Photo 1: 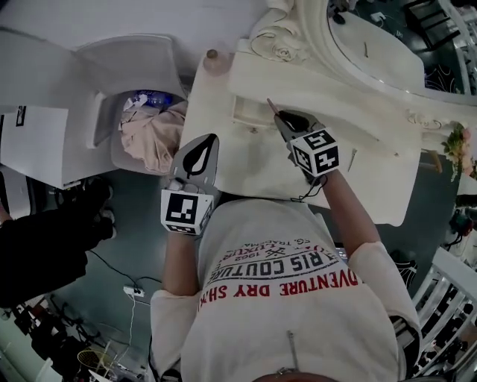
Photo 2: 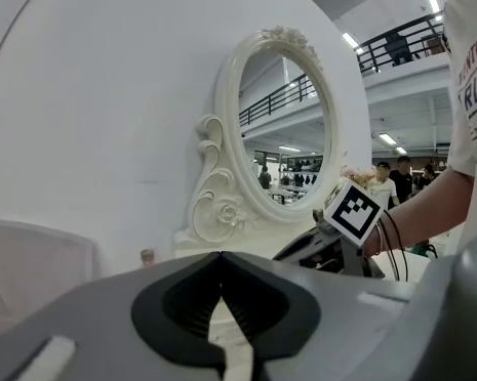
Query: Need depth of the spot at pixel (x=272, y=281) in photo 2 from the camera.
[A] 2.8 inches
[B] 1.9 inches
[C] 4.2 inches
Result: A
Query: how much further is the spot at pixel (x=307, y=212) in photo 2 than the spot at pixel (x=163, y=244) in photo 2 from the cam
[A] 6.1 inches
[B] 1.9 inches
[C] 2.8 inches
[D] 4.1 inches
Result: A
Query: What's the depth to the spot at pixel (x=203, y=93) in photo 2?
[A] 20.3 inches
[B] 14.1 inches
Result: B
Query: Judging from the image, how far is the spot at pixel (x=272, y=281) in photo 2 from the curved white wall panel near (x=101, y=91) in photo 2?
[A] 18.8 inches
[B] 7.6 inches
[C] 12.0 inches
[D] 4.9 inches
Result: A
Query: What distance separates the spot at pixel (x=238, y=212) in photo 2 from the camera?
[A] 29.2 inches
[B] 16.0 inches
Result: B
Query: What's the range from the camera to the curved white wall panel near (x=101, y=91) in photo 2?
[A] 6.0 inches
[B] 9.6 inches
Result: B
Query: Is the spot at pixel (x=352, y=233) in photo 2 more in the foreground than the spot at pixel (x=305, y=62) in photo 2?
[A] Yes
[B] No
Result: A
